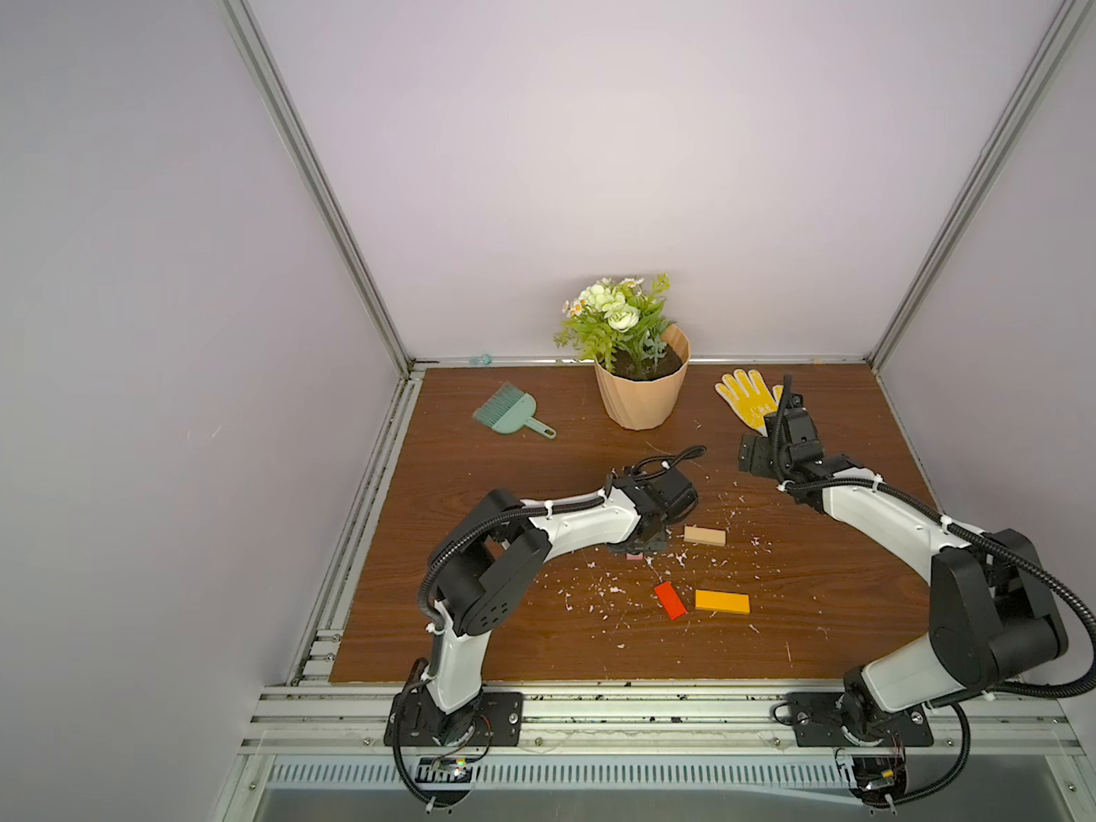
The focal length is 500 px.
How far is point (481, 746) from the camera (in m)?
0.726
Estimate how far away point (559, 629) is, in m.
0.844
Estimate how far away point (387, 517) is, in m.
0.987
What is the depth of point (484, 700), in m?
0.764
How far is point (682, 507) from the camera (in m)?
0.763
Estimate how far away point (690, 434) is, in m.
1.100
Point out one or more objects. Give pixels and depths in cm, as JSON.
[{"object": "right natural wooden block", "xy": [709, 536], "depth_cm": 93.2}, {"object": "red block", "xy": [670, 599], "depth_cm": 86.1}, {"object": "aluminium front rail frame", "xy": [562, 722], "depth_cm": 76.6}, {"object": "yellow block", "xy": [718, 600], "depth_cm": 85.7}, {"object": "artificial green white plant", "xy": [628, 331], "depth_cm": 87.6}]
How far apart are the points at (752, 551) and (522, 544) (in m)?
0.567
